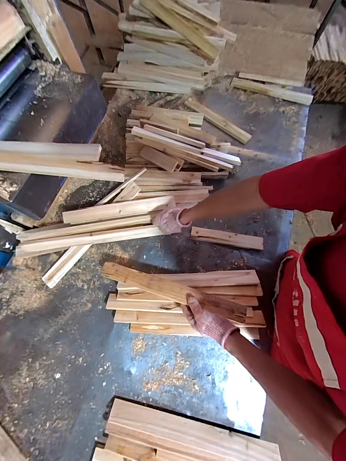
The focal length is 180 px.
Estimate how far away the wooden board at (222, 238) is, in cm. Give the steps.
Edges: (190, 232), (263, 244)
Real span ≈ 28.2 cm
Apparent span = √((263 − 190)² + (244 − 232)²) = 74 px
Distance from the camera = focal length × real span ÷ apparent span = 180 × 28.2 ÷ 74 = 68.6 cm
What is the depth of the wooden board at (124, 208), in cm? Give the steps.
Edges: (62, 218), (173, 200)
Real span ≈ 42.1 cm
Apparent span = √((173 − 62)² + (218 − 200)²) = 112 px
Distance from the camera = focal length × real span ÷ apparent span = 180 × 42.1 ÷ 112 = 67.7 cm
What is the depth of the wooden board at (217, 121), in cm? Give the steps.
Edges: (185, 100), (249, 141)
Real span ≈ 37.4 cm
Apparent span = √((249 − 185)² + (141 − 100)²) = 76 px
Distance from the camera = focal length × real span ÷ apparent span = 180 × 37.4 ÷ 76 = 88.6 cm
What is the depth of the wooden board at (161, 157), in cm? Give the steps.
Edges: (140, 150), (175, 168)
Real span ≈ 15.9 cm
Apparent span = √((175 − 140)² + (168 − 150)²) = 39 px
Distance from the camera = focal length × real span ÷ apparent span = 180 × 15.9 ÷ 39 = 73.4 cm
